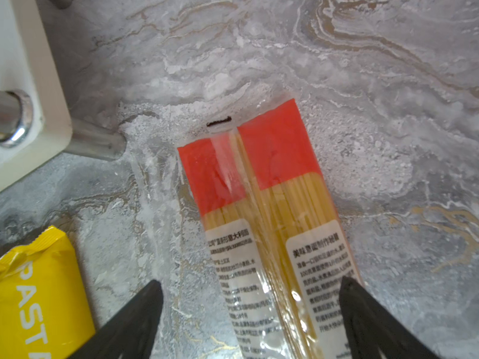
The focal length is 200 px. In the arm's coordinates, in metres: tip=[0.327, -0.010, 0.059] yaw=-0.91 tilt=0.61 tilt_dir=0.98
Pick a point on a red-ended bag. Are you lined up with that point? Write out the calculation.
Red-ended bag: pixel (273, 186)
Spot straight below the gripper: (260, 274)
Error right in the image ≈ 0.007 m
Error up in the image ≈ 0.049 m
Image right, in the arm's axes = (cos(yaw), sin(yaw)) = (cos(-0.91), sin(-0.91)) = (0.614, -0.790)
Image up, in the arm's axes = (-sin(yaw), cos(yaw)) = (0.790, 0.614)
Move = error right · image right + error up · image up = 0.007 · (0.614, -0.790) + 0.049 · (0.790, 0.614) = (0.043, 0.025) m
Goal = tip + move = (0.327, -0.010) + (0.043, 0.025) = (0.370, 0.015) m
Length of the move = √(0.043² + 0.025²) = 0.050 m
Lined up (within 0.02 m)? 0.050 ≥ 0.02, so no
